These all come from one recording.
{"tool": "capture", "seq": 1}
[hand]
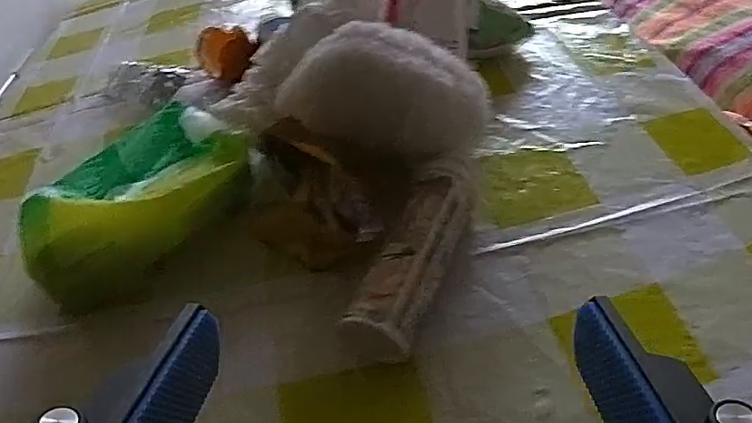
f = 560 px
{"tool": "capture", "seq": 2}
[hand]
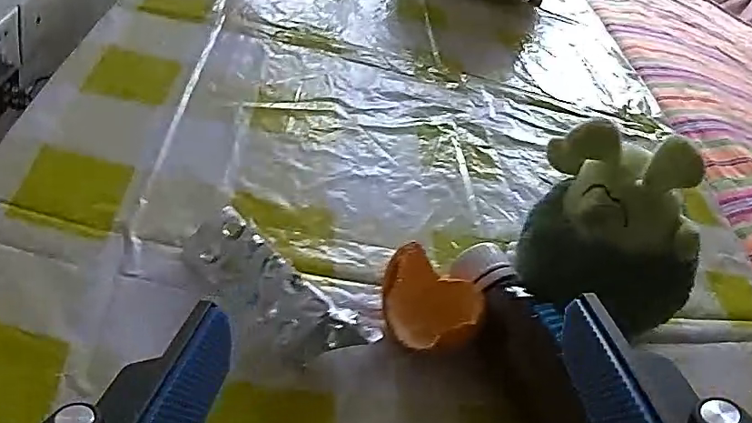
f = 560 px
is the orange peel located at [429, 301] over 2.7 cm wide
yep
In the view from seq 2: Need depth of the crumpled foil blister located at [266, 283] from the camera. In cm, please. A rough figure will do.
The camera is separated from the crumpled foil blister located at [266, 283] by 23 cm.
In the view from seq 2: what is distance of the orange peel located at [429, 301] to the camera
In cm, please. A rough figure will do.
The orange peel located at [429, 301] has a depth from the camera of 23 cm.
